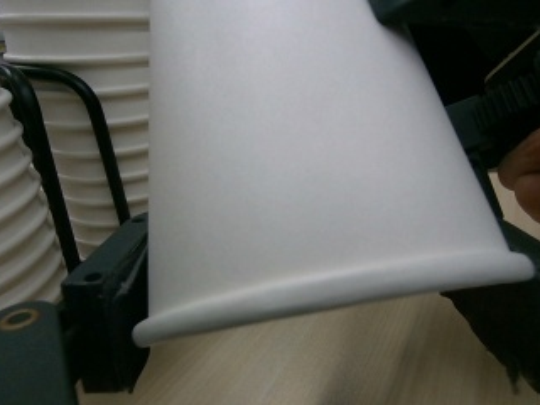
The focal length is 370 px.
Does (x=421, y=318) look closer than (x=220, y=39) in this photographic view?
No

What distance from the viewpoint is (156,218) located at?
2.73 inches

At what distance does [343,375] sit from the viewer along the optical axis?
0.577 ft

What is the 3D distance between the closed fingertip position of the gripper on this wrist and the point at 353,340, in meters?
0.11

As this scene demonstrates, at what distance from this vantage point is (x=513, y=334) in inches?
2.69

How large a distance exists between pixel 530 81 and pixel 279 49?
0.329ft

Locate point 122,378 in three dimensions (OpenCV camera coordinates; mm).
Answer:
(-27, 33, 69)

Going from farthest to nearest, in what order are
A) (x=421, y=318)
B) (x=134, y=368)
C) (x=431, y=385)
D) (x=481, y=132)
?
(x=421, y=318), (x=431, y=385), (x=481, y=132), (x=134, y=368)

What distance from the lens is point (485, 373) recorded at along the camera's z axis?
0.18 meters

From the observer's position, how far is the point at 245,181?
5.9cm

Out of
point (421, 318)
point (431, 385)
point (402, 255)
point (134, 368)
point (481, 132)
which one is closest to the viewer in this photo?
point (402, 255)

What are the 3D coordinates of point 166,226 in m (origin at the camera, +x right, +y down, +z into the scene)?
(-0.019, 0.004, 0.066)

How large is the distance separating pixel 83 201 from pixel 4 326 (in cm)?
15.1

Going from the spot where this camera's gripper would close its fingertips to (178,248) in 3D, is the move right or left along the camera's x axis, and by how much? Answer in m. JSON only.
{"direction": "left", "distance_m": 0.029}

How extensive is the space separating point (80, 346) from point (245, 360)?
0.13m

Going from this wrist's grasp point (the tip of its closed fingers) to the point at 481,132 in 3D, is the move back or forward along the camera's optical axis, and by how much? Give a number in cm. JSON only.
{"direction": "forward", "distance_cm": 2.2}

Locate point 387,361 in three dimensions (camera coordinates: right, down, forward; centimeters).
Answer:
(5.9, 8.1, 18.2)

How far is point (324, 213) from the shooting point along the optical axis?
0.06 metres

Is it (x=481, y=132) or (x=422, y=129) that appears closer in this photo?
(x=422, y=129)

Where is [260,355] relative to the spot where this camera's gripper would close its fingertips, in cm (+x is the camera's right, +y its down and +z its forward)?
(-1.8, 7.0, 7.3)

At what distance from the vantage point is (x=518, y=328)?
6.7 cm

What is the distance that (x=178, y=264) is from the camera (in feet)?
0.20

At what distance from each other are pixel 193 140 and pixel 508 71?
0.13 m

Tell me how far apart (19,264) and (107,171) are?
0.189ft

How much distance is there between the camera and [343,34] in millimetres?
65

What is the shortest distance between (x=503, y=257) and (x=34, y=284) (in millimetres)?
176

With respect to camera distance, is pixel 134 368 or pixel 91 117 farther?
pixel 91 117
